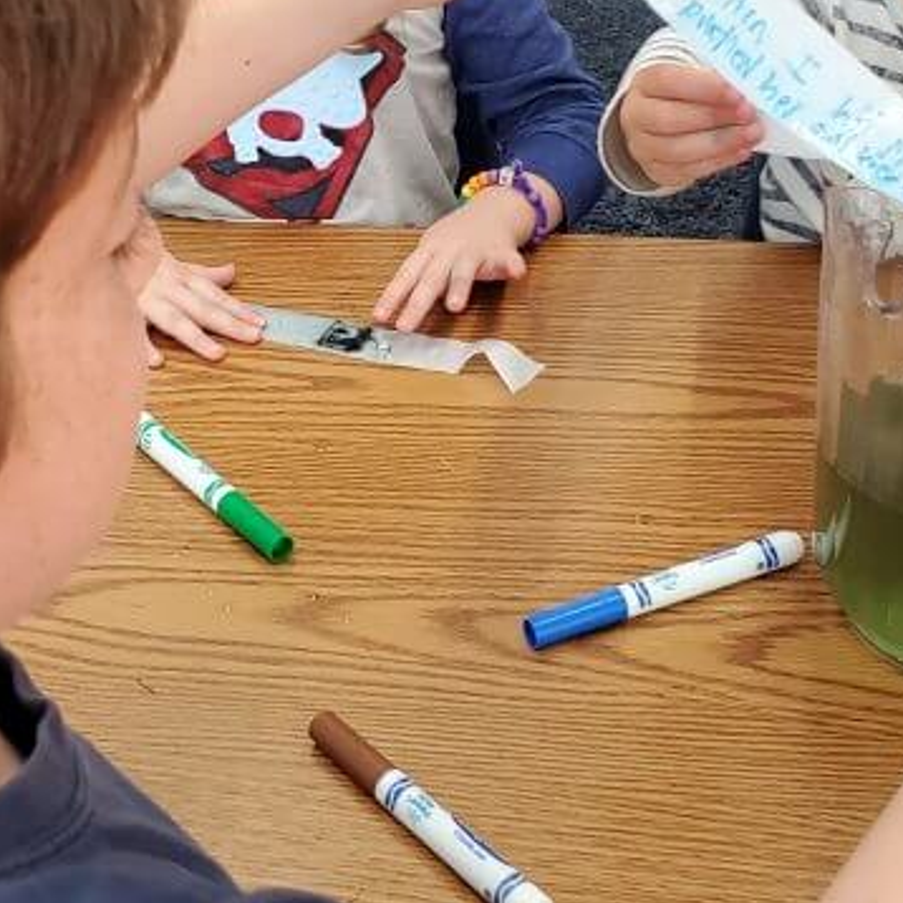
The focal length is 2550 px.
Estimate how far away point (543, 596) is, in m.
1.116
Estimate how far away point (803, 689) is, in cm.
105.9
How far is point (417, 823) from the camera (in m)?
0.991
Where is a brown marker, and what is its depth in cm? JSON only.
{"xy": [437, 826], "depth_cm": 98.6}
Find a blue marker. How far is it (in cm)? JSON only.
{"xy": [664, 588], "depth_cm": 110.5}
